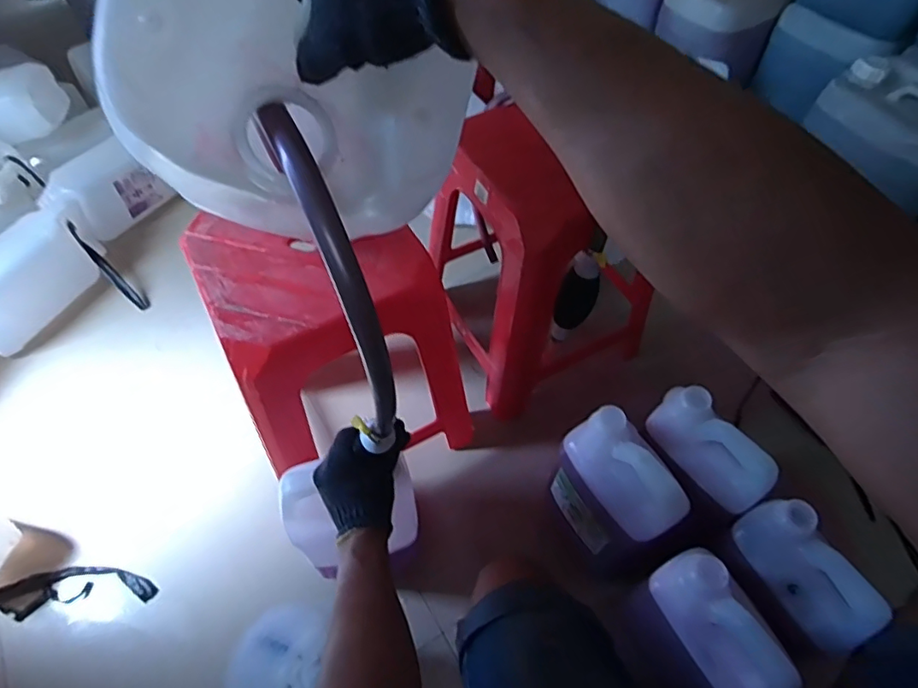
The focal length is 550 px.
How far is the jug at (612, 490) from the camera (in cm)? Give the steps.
Opposite edges: (573, 428), (662, 558)
Real size: about 23.2 cm
Size in the image = sqrt((662 - 573)^2 + (558 - 428)^2) = 158 px
Distance from the camera = focal length * real size / size in the image = 550 * 23.2 / 158 = 80.8 cm
